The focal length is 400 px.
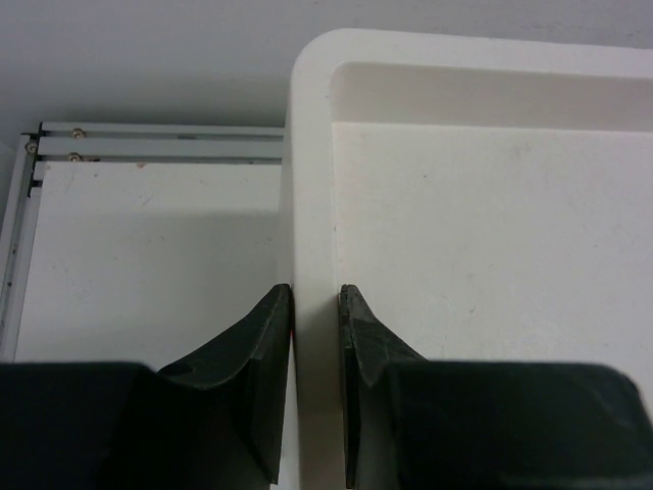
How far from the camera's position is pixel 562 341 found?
170 mm

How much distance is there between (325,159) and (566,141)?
0.427ft

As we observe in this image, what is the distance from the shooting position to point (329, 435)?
0.408ft

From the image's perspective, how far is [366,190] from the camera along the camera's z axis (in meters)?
0.17

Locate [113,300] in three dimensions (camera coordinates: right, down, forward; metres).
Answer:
(-0.201, 0.046, 0.368)

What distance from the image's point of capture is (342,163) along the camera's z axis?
0.575 ft

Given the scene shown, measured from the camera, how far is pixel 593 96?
17.4cm

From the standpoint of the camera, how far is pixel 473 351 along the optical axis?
0.16 m

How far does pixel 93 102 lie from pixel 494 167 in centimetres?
42.3

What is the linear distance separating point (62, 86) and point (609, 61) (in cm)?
45.9

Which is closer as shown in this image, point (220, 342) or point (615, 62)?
point (220, 342)

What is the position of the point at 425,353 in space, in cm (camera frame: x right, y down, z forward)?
(3.9, 4.1, 16.0)

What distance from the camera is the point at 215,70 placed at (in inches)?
15.57

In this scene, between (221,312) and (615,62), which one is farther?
(221,312)

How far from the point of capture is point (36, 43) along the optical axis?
0.35 m

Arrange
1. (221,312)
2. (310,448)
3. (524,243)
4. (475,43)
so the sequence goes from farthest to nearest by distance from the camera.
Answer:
(221,312) → (524,243) → (475,43) → (310,448)

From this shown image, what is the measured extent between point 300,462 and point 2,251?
435 millimetres

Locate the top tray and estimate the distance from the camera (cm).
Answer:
[480,256], 17.4 cm
